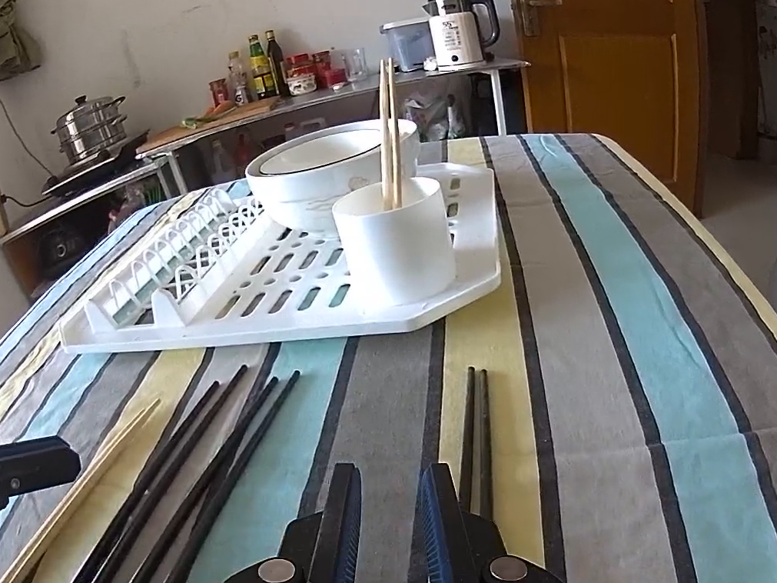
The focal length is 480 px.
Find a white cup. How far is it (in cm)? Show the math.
Location: (400, 251)
Opposite edges: (345, 253), (449, 232)
Apparent size = √((449 − 345)² + (253 − 232)²) = 106 px
Real size ≈ 6.3 cm
Distance from the camera = focal length × real size ÷ apparent size = 480 × 6.3 ÷ 106 = 28.5 cm
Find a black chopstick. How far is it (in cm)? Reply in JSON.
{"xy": [226, 484], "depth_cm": 21.4}
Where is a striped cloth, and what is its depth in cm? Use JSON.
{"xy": [669, 446], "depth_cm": 18.4}
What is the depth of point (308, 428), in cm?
23.9
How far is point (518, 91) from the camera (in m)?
1.351
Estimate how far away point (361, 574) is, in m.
0.171
